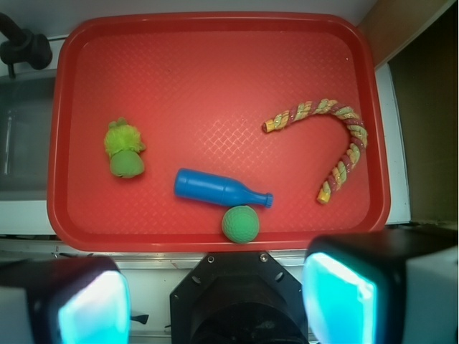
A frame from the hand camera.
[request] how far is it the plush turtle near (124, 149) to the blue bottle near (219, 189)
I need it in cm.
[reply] 11.1 cm
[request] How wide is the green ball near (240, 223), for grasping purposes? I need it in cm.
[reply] 4.0 cm
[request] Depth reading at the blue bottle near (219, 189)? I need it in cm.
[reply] 25.0 cm
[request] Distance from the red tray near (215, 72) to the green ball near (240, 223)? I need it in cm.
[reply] 18.5 cm
